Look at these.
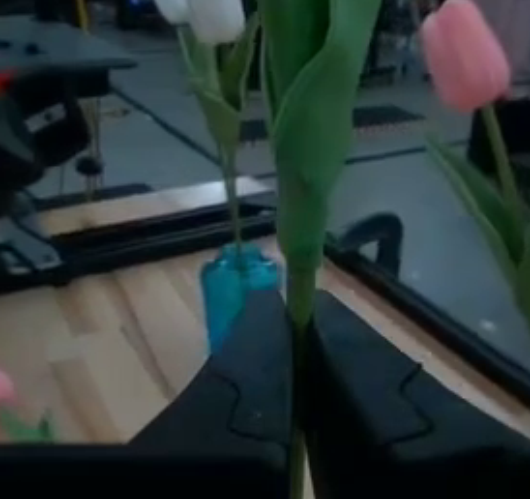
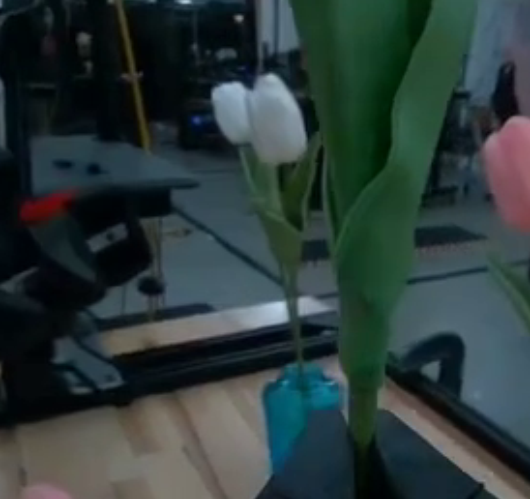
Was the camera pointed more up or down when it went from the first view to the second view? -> up
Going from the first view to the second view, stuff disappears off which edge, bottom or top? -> bottom
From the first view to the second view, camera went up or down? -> up
